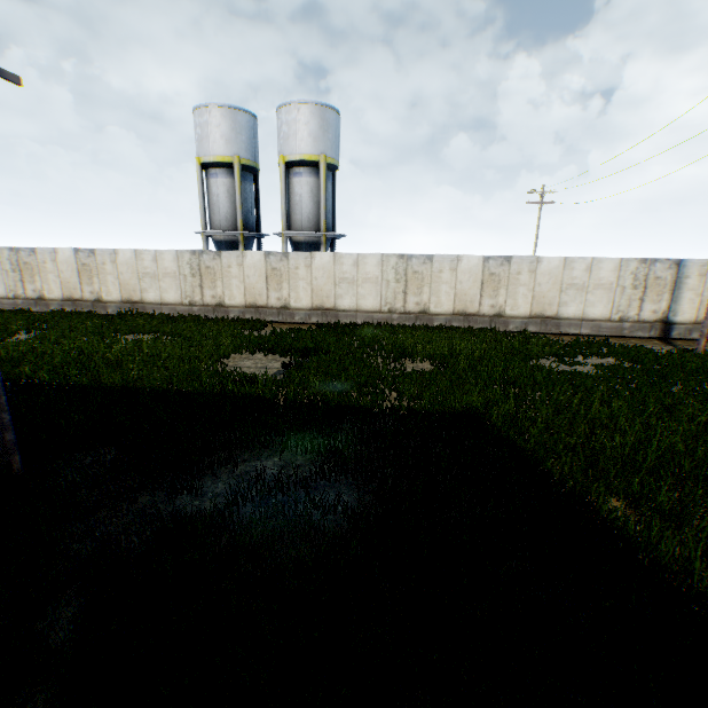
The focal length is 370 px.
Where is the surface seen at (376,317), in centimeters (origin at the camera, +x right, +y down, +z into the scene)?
(116, -188, 1908)

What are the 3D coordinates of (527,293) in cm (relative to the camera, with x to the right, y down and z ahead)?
(845, -293, 1783)

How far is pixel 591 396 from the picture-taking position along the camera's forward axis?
888 cm

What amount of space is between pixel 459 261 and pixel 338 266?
6021mm

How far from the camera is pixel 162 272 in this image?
2009cm

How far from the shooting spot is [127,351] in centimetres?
1193

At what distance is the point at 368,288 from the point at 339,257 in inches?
83.7

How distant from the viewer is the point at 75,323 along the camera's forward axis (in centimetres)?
1676

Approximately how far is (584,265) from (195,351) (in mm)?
17424

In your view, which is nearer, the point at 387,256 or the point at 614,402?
the point at 614,402

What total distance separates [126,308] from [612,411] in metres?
22.9

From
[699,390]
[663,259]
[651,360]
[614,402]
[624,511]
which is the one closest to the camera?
[624,511]

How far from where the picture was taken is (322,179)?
23433 millimetres

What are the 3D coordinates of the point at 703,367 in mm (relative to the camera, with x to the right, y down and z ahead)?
(11986, 452, 12515)

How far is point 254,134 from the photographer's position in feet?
81.5

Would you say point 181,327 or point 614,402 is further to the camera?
point 181,327

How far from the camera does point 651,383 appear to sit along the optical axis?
10.5m

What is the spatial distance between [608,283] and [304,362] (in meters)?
15.1

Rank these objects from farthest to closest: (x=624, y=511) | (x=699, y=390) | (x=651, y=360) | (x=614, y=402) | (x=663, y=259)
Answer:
1. (x=663, y=259)
2. (x=651, y=360)
3. (x=699, y=390)
4. (x=614, y=402)
5. (x=624, y=511)

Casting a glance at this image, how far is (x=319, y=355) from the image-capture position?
1309cm

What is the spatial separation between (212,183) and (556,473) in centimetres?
2638

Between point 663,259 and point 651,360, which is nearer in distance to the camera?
point 651,360

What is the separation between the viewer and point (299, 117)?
884 inches
